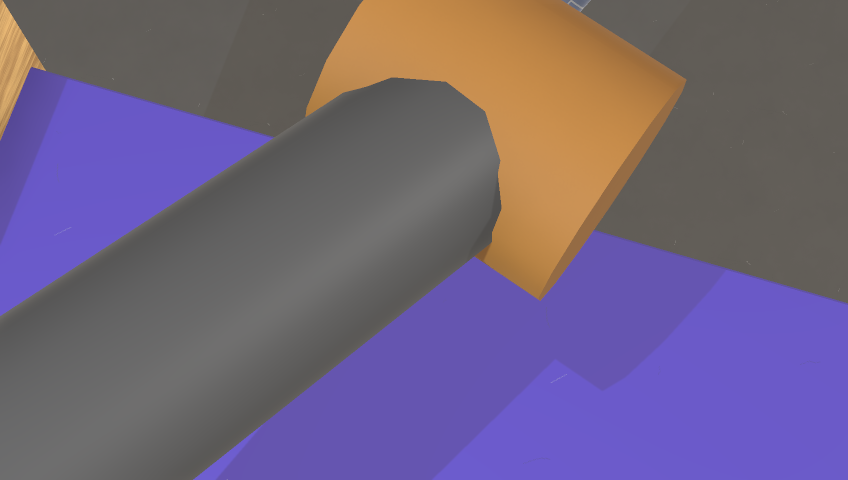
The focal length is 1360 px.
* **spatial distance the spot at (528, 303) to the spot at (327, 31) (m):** 0.8
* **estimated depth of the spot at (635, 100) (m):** 0.5
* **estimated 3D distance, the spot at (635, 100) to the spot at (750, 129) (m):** 1.3
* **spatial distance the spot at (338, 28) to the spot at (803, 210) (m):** 0.6
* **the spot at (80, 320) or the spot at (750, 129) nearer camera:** spot at (80, 320)
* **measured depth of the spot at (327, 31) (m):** 1.7
